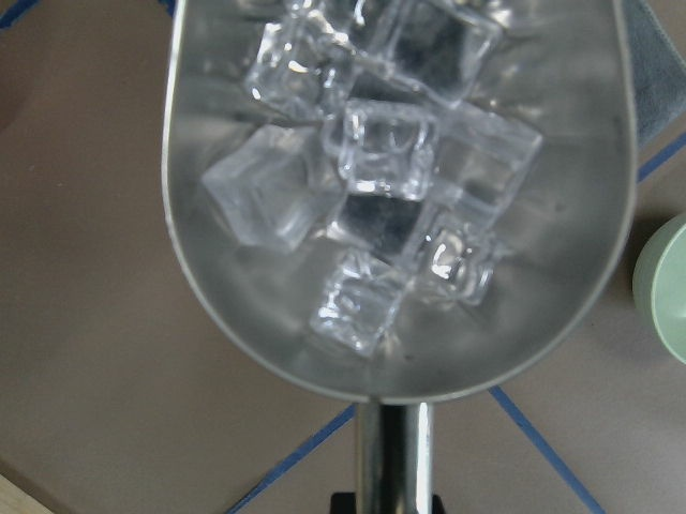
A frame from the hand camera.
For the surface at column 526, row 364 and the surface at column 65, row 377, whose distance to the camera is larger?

the surface at column 65, row 377

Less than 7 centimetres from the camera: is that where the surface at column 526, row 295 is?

no

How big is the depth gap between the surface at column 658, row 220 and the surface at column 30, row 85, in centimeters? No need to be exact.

6 centimetres

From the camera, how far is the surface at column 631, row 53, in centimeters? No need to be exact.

36 centimetres

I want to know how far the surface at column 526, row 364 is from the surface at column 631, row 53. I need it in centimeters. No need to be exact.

32 centimetres

